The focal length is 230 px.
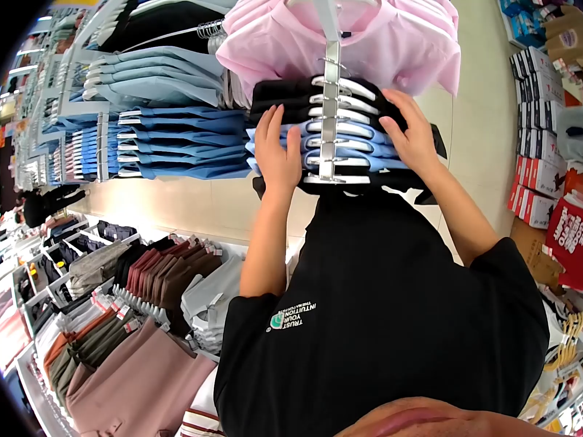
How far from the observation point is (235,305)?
0.42 metres

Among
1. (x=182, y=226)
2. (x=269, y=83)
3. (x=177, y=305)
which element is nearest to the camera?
(x=269, y=83)

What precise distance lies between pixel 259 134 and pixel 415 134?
0.28m

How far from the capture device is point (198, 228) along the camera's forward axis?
74.71 inches

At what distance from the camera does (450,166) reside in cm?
117.3

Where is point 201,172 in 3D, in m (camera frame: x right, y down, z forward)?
(-0.268, -0.137, 0.617)

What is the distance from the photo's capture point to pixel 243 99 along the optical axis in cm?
63.8

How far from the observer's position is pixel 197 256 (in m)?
1.48

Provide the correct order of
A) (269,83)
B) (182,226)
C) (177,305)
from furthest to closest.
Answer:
(182,226), (177,305), (269,83)

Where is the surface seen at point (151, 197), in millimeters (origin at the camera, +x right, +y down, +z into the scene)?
(-1523, -241, 2070)

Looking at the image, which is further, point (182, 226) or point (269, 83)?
point (182, 226)

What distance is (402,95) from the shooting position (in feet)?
0.97

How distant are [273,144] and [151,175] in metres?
0.43

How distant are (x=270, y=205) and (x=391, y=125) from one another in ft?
0.83

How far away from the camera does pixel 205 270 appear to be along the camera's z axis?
55.71 inches

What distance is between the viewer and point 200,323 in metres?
0.98

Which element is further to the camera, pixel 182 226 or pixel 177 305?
pixel 182 226

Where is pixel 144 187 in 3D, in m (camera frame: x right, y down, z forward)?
(-1.645, -0.354, 2.087)

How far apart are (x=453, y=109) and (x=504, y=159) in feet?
1.74

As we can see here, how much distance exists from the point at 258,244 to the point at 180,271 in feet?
3.54

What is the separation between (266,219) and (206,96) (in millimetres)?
430

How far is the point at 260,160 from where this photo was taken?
0.40 m

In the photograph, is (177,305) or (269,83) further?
(177,305)
